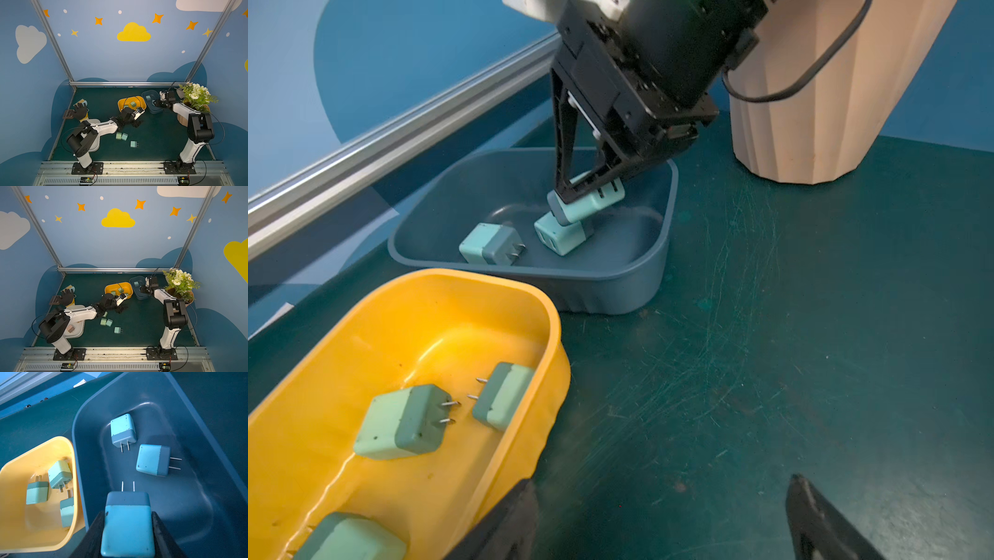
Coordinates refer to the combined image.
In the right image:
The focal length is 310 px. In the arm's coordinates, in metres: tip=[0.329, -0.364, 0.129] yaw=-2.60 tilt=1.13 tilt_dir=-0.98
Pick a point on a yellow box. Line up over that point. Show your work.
Yellow box: pixel (436, 340)
Spot straight below the gripper: (678, 513)
Offset right in the image ≈ -0.196 m
Offset up in the image ≈ 0.113 m
Image right, in the arm's axes = (cos(yaw), sin(yaw)) = (cos(-2.60), sin(-2.60)) = (-0.857, -0.516)
Image up, in the arm's axes = (-sin(yaw), cos(yaw)) = (0.516, -0.857)
Move = offset right * image right + offset up * image up = -0.196 * (-0.857, -0.516) + 0.113 * (0.516, -0.857) = (0.226, 0.004) m
Target = tip + move = (0.329, -0.364) + (0.226, 0.004) = (0.555, -0.360) m
Distance to move = sqrt(0.226^2 + 0.004^2) = 0.226 m
Lined up before moving (within 0.02 m)? 0.226 >= 0.02, so no
